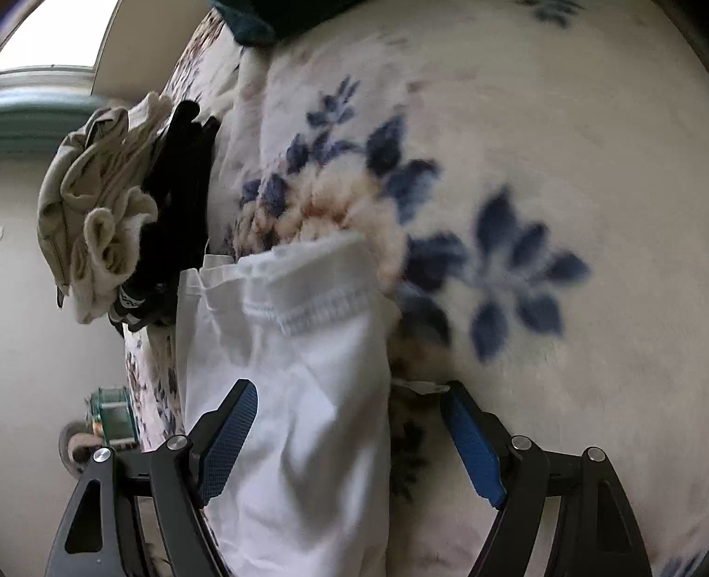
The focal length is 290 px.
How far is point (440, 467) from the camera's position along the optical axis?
100 millimetres

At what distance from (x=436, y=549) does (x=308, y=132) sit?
24.1 cm

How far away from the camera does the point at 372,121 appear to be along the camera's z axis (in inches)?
4.94

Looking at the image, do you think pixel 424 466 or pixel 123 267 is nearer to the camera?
pixel 424 466

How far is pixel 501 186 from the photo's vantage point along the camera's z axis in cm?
8.9

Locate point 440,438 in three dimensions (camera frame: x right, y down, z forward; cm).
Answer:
(3.5, 6.0, 10.2)

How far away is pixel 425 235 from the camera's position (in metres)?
0.109

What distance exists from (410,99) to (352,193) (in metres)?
0.055

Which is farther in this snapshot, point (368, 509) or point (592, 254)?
point (368, 509)

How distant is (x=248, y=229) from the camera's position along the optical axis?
0.199m

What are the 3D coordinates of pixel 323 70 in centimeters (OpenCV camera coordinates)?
(-1.9, -14.6, 15.1)

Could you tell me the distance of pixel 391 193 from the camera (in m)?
0.120

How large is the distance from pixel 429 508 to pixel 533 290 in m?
0.104

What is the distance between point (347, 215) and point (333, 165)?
31 millimetres

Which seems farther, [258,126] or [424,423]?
[258,126]

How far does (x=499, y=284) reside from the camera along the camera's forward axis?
3.57 inches

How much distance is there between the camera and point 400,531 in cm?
10.7

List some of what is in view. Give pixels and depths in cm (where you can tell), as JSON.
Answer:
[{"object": "black garment", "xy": [182, 186], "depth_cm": 24.5}, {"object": "floral blanket", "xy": [559, 154], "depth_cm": 7.4}, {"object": "folded white garment", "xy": [294, 363]}]
